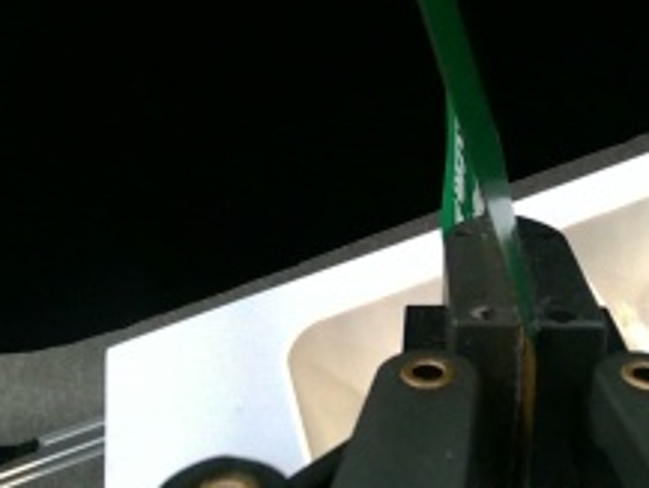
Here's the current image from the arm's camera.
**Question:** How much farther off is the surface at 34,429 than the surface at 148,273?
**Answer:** 0.18 m

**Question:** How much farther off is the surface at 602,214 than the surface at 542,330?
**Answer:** 0.26 m

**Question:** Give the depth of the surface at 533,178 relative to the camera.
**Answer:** 1.22 m

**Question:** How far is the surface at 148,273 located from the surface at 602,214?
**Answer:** 0.98 m

